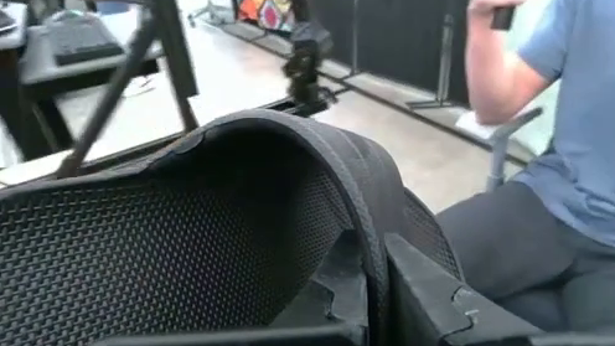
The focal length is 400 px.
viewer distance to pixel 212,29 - 4894 mm
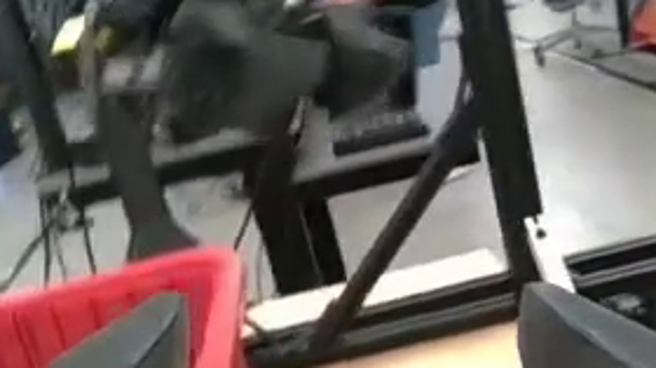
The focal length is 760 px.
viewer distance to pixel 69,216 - 1312 mm
